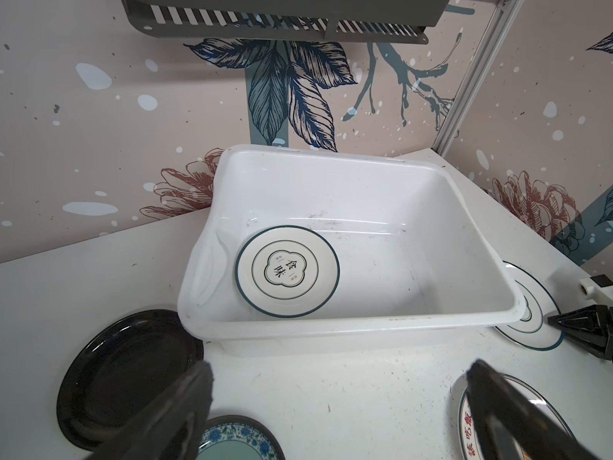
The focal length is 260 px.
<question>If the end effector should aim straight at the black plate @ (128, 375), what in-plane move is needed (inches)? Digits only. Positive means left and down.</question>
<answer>+10.4, +8.6</answer>
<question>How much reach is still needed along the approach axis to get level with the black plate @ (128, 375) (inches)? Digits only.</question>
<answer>6.1</answer>
